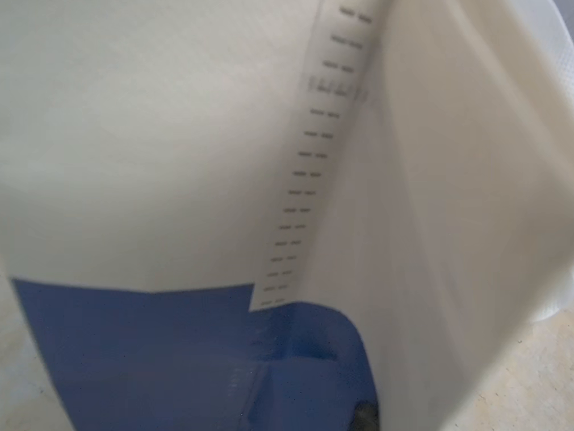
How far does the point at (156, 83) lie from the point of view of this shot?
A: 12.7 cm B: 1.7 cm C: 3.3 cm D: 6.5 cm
D: 6.5 cm

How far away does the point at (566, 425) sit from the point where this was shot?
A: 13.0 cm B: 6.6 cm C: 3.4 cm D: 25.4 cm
D: 25.4 cm

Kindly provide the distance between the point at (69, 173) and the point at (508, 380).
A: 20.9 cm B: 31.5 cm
B: 31.5 cm

